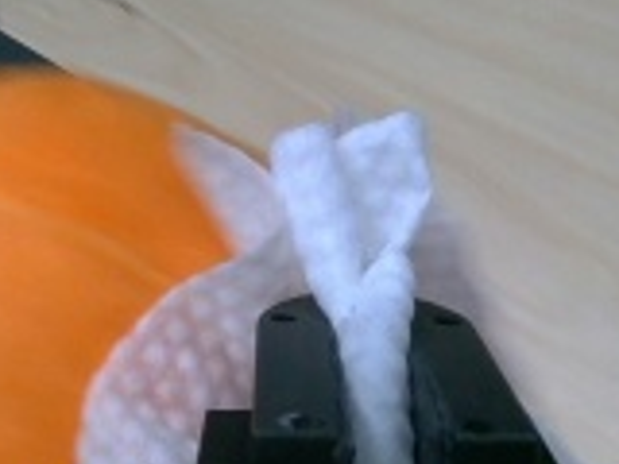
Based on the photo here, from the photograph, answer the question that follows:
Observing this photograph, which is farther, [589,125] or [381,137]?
[589,125]

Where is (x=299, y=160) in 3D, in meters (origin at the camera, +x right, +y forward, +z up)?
(-0.002, 0.139, 0.011)

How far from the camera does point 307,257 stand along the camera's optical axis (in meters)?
0.121

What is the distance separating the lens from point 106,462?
9.3 centimetres

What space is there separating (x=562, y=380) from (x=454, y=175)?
0.288ft

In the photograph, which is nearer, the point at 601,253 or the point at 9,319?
the point at 9,319

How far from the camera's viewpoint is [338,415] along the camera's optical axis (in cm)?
7.6

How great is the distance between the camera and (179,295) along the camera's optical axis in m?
0.104

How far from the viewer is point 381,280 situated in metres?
0.113

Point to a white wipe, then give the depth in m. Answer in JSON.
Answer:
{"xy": [373, 419], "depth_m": 0.090}

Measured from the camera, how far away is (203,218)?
0.398 feet

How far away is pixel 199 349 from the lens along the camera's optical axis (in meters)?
0.105

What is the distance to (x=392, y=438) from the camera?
8.9 cm

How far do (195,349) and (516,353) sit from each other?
0.142 m

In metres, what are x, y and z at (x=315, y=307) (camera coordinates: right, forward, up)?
(0.001, 0.107, -0.010)

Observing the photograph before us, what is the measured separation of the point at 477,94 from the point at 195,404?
23.4cm

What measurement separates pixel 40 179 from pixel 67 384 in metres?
0.034

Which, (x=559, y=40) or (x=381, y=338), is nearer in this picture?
(x=381, y=338)
